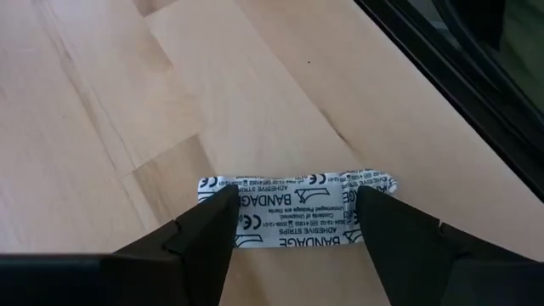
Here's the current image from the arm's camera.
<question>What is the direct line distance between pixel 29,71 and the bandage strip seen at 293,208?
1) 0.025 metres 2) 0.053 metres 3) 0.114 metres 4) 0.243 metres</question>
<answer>3</answer>
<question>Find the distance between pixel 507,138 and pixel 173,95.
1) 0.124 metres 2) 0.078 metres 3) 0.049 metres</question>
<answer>1</answer>
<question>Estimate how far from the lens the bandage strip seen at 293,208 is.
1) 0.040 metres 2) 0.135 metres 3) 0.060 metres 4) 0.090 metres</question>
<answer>4</answer>
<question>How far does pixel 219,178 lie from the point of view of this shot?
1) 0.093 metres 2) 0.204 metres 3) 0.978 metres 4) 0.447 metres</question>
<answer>1</answer>
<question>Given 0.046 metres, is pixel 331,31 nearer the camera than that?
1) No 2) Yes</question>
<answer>1</answer>
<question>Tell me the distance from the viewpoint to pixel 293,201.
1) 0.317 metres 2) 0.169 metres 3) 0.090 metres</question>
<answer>3</answer>
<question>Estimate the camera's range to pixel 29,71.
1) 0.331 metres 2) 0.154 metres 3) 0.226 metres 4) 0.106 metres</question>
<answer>4</answer>
